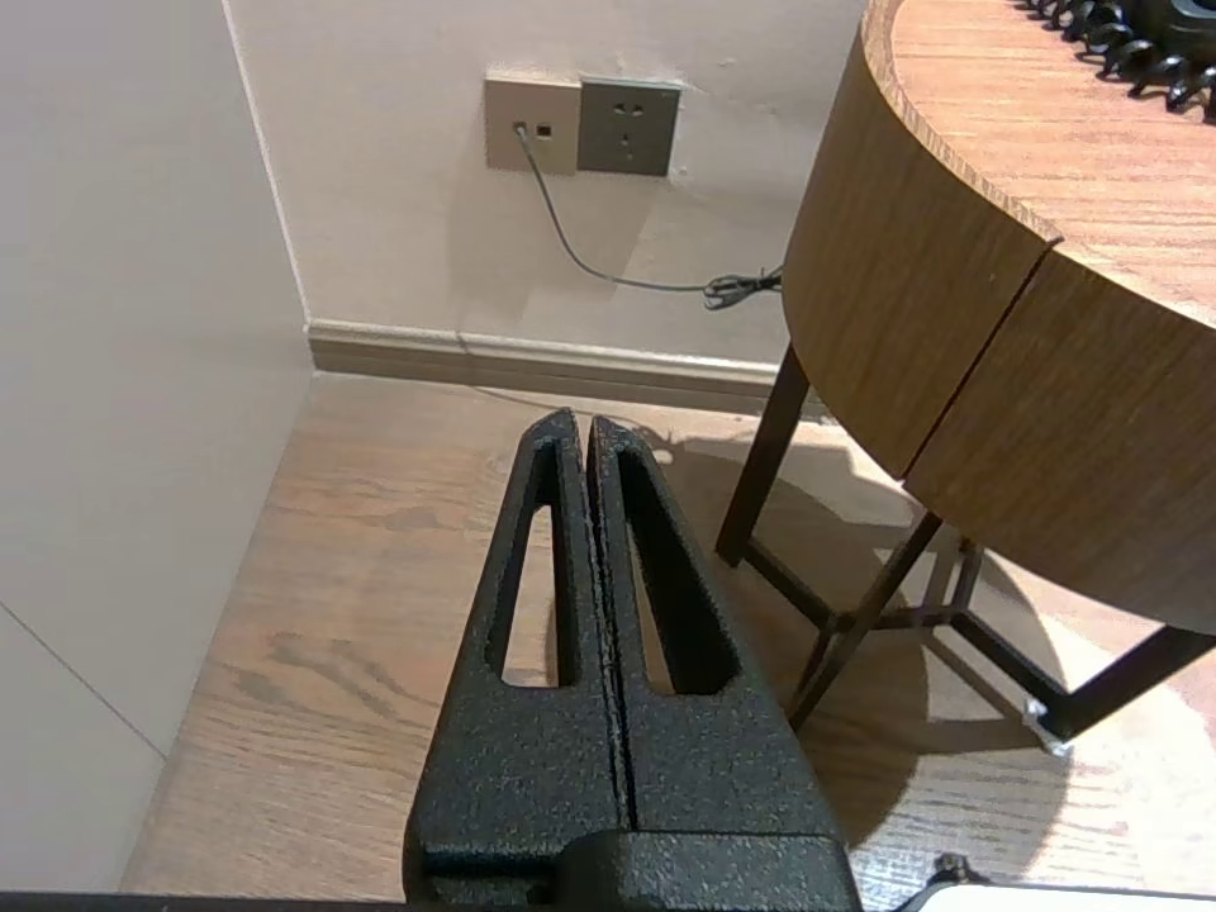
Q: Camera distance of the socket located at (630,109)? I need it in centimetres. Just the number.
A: 71.8
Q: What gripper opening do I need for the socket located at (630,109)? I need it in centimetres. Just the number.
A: 8.2
